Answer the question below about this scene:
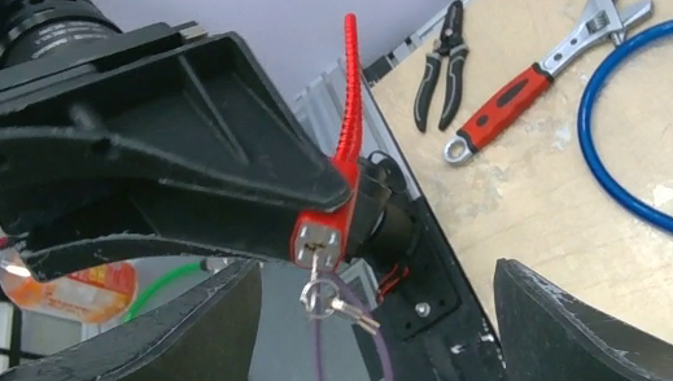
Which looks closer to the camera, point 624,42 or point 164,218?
point 164,218

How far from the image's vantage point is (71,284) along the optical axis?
77.2 centimetres

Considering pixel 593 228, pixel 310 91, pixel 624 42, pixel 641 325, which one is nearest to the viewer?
pixel 641 325

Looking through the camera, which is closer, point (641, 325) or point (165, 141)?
point (165, 141)

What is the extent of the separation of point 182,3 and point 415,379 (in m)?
0.48

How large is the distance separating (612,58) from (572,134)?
0.255 ft

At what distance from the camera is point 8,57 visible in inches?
9.04

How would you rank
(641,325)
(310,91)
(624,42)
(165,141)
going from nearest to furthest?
(165,141)
(641,325)
(624,42)
(310,91)

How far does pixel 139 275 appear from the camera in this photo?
862 millimetres

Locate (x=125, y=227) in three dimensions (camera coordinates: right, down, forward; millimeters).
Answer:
(-82, 14, 227)

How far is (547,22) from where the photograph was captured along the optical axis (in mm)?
574

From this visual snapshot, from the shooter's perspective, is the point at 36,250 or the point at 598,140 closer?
the point at 36,250

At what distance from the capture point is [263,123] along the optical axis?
0.21m

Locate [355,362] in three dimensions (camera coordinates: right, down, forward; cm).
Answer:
(2.0, 16.9, 55.8)

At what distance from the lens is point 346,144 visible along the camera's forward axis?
220 millimetres

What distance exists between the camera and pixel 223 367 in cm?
11.5

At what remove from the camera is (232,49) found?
8.52 inches

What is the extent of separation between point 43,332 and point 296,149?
305.4cm

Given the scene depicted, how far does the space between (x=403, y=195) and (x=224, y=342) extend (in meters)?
0.49

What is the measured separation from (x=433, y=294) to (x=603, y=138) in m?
0.21

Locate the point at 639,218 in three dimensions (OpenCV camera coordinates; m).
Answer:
(0.247, 0.023, 0.440)

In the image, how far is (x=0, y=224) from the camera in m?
0.22
